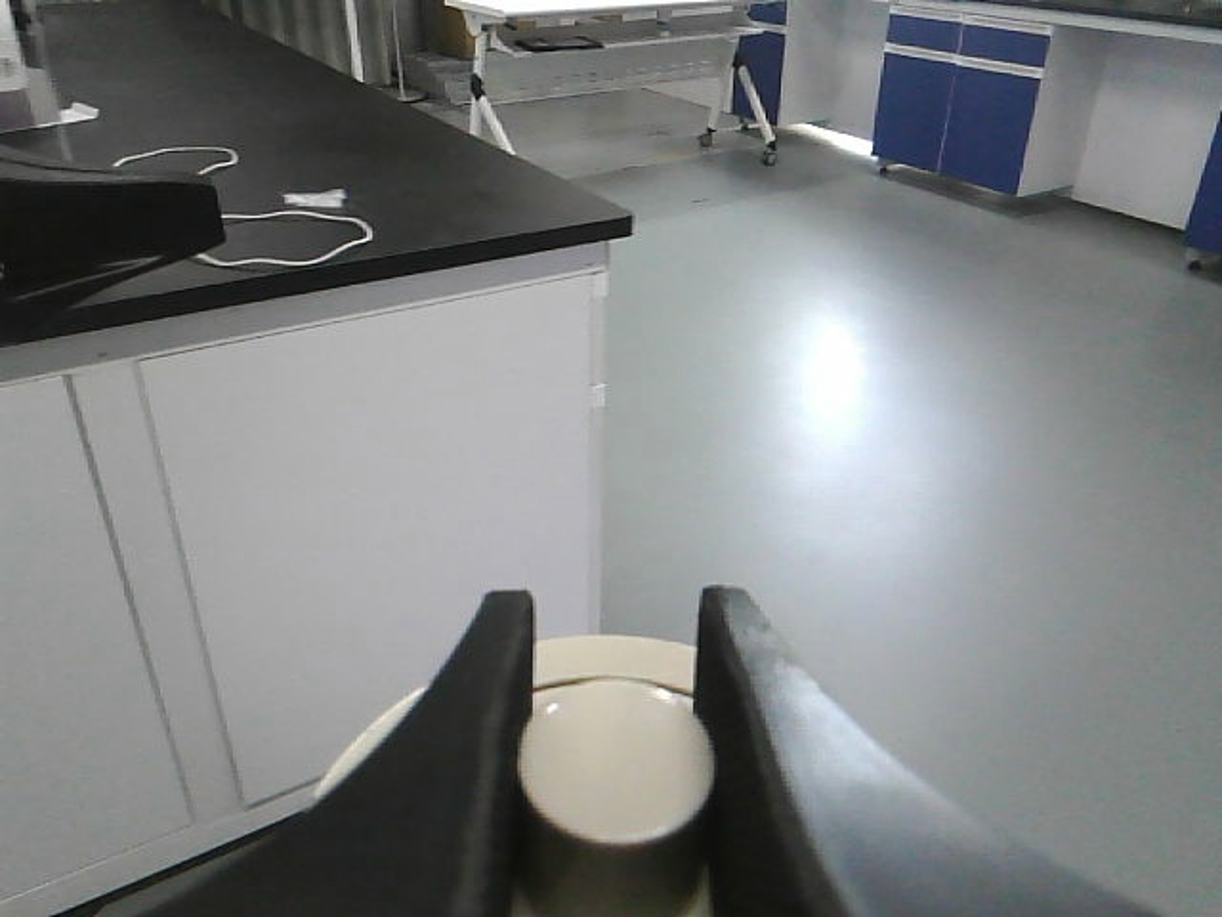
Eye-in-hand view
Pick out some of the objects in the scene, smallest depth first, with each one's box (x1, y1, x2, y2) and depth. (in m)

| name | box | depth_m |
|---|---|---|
| blue cabinet | [1186, 120, 1222, 254] | 3.086 |
| blue cabinet | [874, 8, 1064, 195] | 3.769 |

